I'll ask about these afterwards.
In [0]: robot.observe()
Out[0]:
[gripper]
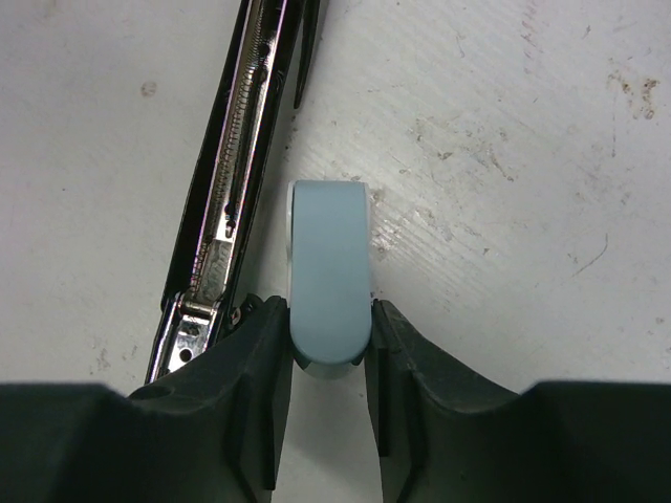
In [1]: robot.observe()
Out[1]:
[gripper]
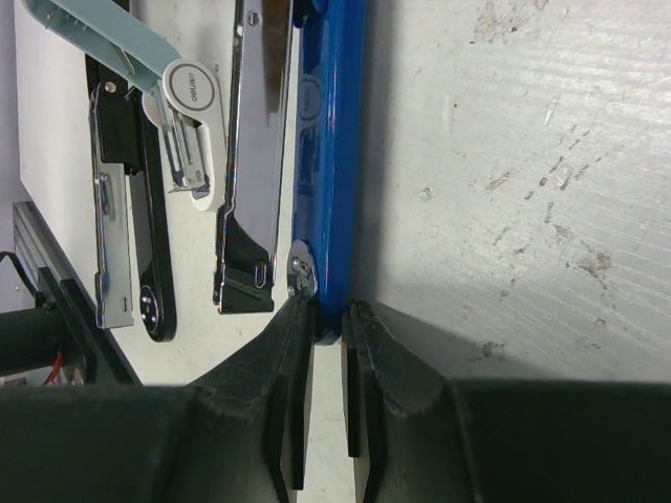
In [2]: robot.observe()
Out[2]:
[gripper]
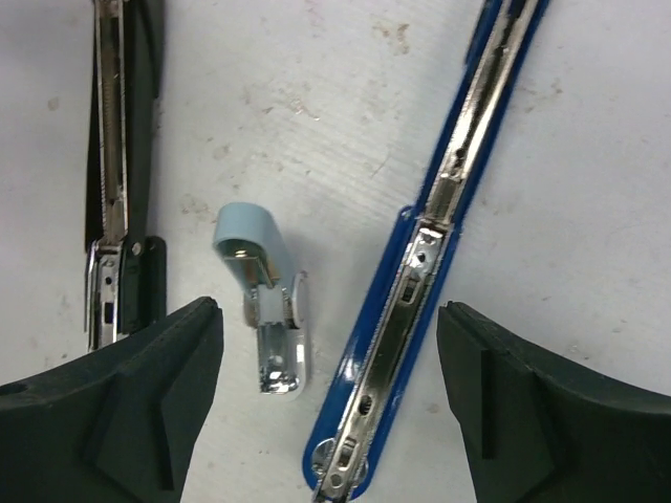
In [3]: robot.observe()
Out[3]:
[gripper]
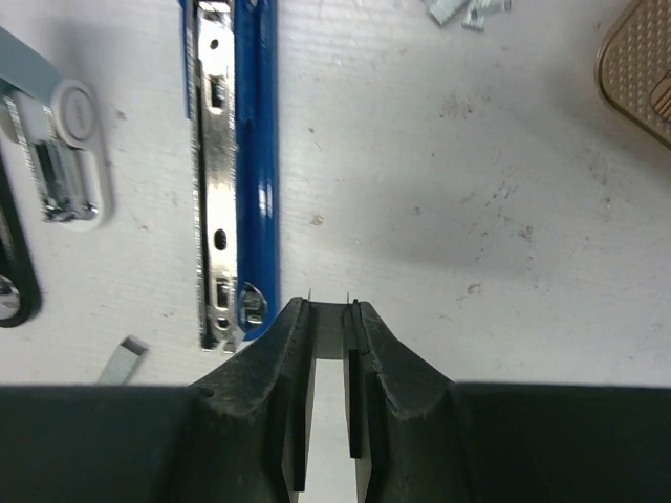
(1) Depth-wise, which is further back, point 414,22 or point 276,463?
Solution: point 414,22
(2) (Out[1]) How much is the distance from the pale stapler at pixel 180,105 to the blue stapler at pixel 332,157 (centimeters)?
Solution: 9.8 centimetres
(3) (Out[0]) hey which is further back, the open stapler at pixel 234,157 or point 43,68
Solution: point 43,68
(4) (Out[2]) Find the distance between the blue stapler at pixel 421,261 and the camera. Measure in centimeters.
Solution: 19.9 centimetres
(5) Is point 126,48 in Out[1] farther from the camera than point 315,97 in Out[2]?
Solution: no
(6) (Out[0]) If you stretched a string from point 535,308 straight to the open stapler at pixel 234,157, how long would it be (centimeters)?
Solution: 11.8 centimetres
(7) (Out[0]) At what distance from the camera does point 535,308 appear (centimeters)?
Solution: 16.3 centimetres
